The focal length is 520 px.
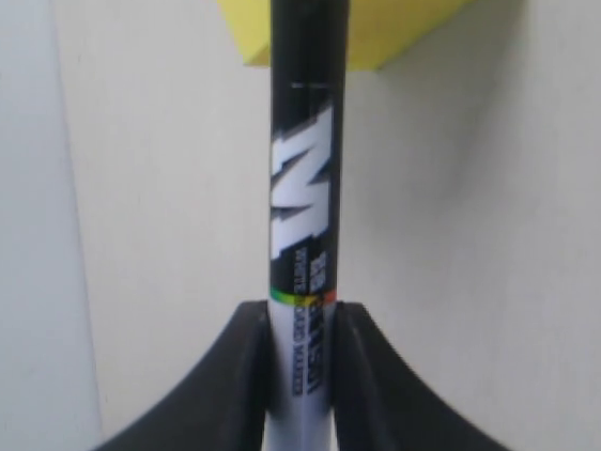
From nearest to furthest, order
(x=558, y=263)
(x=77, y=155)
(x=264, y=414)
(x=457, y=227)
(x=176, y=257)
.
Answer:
(x=264, y=414)
(x=558, y=263)
(x=457, y=227)
(x=176, y=257)
(x=77, y=155)

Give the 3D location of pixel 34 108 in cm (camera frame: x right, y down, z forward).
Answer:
(-16.3, -7.2, 32.4)

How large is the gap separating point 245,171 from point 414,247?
3.67 inches

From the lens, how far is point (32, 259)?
1.121 feet

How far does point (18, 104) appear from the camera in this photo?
0.32 m

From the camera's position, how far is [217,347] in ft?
0.31

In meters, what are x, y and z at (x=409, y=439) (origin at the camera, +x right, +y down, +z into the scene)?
(0.014, 0.027, 0.069)

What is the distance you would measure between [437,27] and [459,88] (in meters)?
0.02

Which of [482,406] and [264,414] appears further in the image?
[482,406]

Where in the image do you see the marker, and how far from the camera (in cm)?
(303, 182), 9.0 cm

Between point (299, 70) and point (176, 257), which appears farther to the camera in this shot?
point (176, 257)

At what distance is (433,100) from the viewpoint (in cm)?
17.1

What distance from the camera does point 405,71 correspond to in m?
0.18

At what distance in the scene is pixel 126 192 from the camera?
0.33 metres

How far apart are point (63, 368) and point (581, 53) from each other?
364 millimetres

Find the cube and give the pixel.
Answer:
(399, 13)

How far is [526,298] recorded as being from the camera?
0.536 ft

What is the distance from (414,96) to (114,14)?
203 mm

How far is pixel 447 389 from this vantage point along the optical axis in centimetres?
19.1
